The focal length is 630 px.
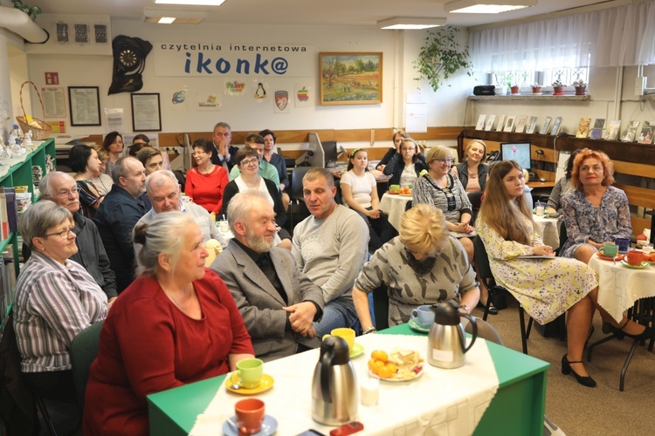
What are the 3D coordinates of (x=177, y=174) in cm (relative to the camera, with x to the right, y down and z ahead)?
(-174, -50, 739)

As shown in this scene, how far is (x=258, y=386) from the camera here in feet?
6.77

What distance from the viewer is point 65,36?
7.90 metres

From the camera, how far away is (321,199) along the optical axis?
3510mm

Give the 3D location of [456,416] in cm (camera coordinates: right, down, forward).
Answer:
(41, 63, 201)

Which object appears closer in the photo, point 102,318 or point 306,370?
point 306,370

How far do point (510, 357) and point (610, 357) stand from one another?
7.44 feet

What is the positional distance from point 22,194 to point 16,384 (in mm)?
1828

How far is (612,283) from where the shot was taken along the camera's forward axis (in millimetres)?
3816

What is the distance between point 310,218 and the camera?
367 cm

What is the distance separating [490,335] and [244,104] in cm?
697

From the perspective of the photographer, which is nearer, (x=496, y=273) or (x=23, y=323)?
(x=23, y=323)

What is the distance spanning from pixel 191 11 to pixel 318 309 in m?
5.18

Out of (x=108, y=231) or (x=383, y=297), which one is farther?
(x=108, y=231)

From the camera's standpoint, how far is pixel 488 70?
948 centimetres

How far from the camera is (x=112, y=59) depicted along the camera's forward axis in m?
8.28

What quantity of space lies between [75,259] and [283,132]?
19.4 feet

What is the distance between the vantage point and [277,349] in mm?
2791

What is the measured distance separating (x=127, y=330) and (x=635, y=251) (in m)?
3.06

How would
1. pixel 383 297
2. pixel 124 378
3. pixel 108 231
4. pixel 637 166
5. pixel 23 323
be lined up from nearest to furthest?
1. pixel 124 378
2. pixel 23 323
3. pixel 383 297
4. pixel 108 231
5. pixel 637 166

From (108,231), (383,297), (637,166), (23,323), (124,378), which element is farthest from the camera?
(637,166)

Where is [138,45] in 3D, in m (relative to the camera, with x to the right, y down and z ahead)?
(-2.48, -2.27, 8.34)

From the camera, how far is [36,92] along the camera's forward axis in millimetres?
8109
